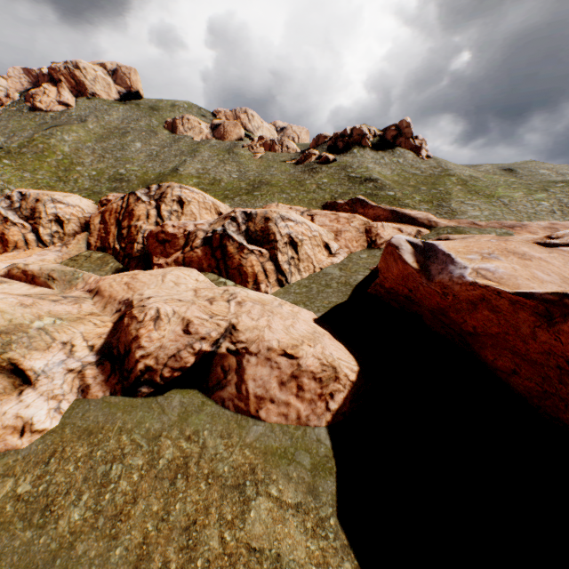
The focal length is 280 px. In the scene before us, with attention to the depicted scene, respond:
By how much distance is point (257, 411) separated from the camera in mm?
14570

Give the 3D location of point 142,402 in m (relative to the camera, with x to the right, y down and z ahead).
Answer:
(-7.59, 6.30, 15.22)

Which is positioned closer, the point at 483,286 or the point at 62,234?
the point at 483,286

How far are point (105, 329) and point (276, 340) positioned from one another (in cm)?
1118

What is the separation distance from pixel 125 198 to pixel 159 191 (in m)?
4.13

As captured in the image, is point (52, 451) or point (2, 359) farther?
point (2, 359)

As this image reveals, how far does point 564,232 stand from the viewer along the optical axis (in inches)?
909

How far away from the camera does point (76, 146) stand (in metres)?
67.4

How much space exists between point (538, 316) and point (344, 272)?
17.2 m

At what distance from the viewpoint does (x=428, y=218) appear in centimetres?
3466

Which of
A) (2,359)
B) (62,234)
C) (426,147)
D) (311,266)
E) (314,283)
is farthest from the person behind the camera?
(426,147)

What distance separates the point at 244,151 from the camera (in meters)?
76.2

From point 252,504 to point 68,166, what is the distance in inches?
2988

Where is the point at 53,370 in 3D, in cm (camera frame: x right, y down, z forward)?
(-1265, 470, 1560)

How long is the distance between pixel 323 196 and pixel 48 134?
220 feet

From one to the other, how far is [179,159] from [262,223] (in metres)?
54.1

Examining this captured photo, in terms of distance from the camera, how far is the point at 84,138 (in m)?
71.4

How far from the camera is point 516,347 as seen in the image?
12766 millimetres

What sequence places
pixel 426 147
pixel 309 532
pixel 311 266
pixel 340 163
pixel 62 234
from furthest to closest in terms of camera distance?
pixel 426 147 → pixel 340 163 → pixel 62 234 → pixel 311 266 → pixel 309 532

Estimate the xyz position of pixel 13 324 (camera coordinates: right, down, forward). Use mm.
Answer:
(-15061, 2201, 15828)

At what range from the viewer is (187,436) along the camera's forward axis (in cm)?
1368

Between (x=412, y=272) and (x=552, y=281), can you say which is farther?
(x=412, y=272)

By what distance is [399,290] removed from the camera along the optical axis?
66.1 feet
